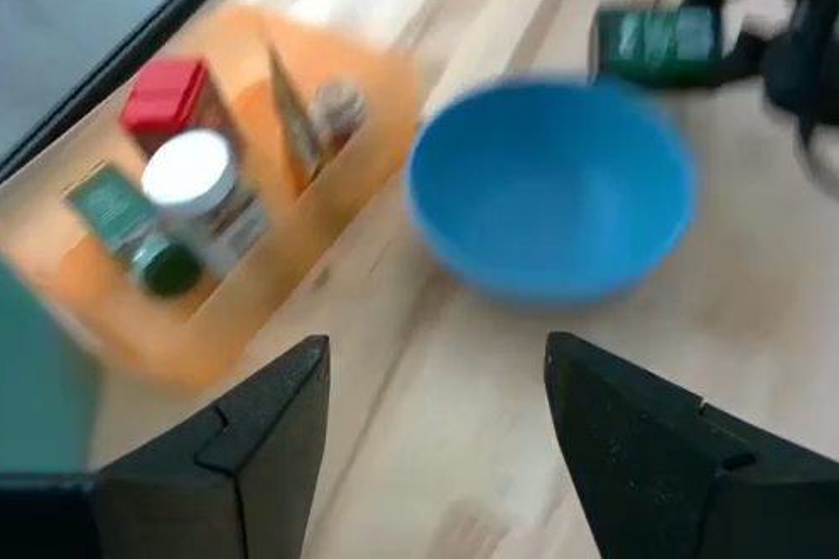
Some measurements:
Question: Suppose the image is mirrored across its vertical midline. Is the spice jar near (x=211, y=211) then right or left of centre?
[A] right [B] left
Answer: A

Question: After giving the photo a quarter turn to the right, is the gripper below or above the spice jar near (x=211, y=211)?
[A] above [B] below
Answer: B

